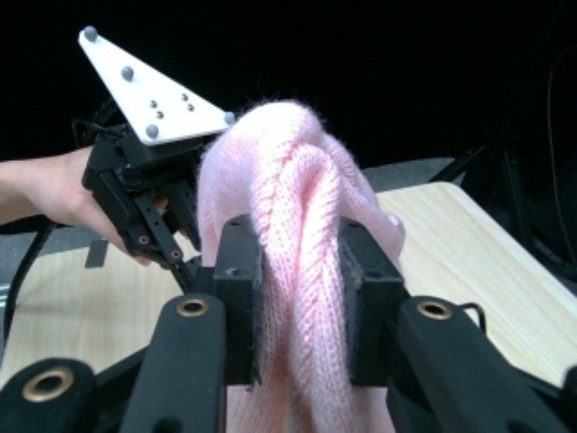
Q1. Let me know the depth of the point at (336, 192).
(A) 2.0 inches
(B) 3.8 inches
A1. B

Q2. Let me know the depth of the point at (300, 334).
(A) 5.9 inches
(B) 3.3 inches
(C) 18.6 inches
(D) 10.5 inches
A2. B

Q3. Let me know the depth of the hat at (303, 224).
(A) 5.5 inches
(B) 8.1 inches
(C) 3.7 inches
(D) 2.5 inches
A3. C

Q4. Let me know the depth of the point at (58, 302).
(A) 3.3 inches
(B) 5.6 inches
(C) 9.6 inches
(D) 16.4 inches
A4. D

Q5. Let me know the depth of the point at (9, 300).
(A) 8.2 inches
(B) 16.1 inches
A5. B

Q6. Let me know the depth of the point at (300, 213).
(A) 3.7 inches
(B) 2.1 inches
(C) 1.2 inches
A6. A

